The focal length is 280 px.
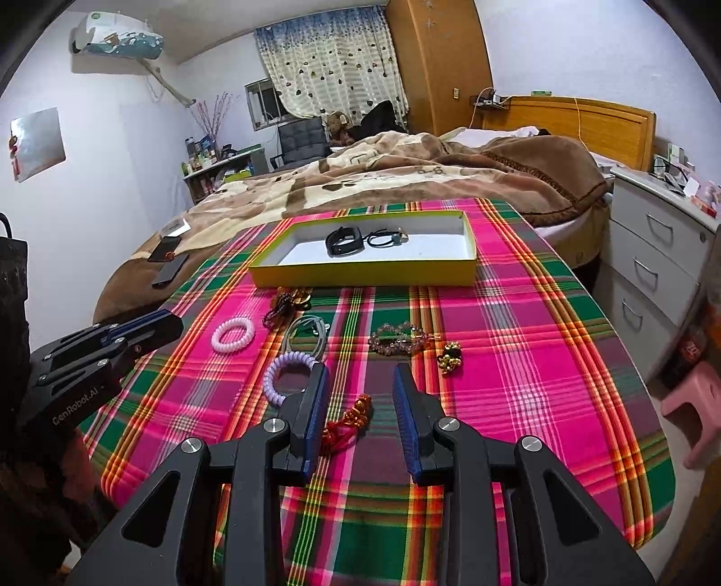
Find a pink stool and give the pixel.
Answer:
(694,397)

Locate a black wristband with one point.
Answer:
(345, 241)

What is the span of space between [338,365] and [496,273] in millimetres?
208

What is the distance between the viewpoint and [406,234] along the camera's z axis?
39.2 centimetres

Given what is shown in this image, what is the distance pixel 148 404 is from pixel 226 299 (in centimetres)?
18.2

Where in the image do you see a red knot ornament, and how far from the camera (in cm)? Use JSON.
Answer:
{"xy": [352, 422], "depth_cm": 17.9}

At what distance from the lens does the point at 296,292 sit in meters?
0.333

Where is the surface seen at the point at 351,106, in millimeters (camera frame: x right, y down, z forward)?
(-73, -1921, 2224)

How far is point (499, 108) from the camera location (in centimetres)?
140.7

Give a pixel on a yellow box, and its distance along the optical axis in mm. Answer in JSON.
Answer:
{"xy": [361, 275], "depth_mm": 307}

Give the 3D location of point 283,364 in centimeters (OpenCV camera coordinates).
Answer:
(-6.6, 5.4, 23.1)

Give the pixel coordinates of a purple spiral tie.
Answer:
[275, 383]

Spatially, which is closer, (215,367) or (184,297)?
(215,367)

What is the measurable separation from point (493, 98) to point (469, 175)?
1197 mm

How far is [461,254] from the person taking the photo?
13.31 inches

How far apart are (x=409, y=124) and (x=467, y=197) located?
218.1cm

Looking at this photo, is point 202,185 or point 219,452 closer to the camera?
point 219,452

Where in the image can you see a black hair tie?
[383, 238]

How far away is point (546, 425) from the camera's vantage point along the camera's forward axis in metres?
0.144

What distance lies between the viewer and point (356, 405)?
0.186 metres

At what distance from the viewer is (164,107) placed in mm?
1617

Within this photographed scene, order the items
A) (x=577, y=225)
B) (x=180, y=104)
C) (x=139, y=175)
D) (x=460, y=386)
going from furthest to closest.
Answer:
1. (x=180, y=104)
2. (x=139, y=175)
3. (x=577, y=225)
4. (x=460, y=386)

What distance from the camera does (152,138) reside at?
1539 millimetres
